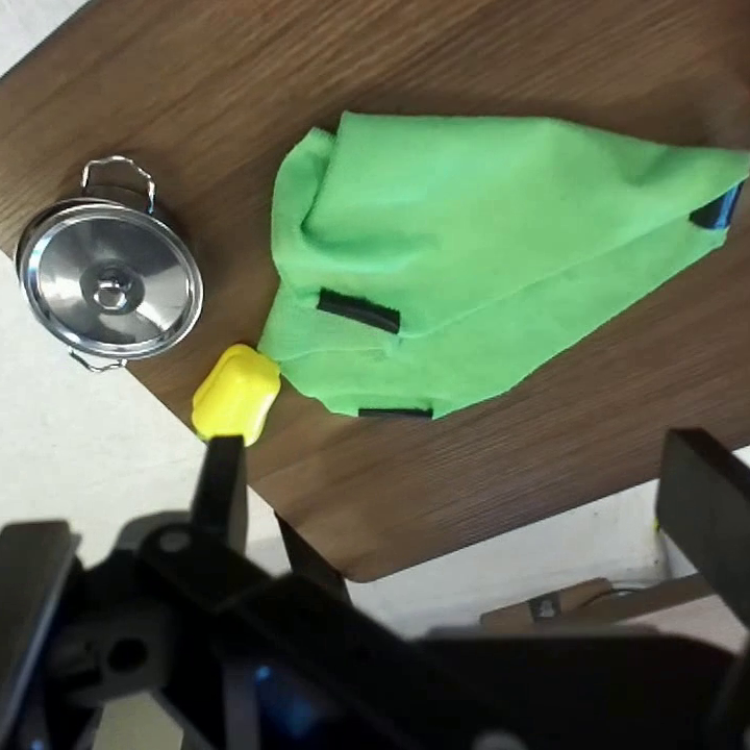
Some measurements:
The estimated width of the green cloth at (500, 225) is 8.5 inches.
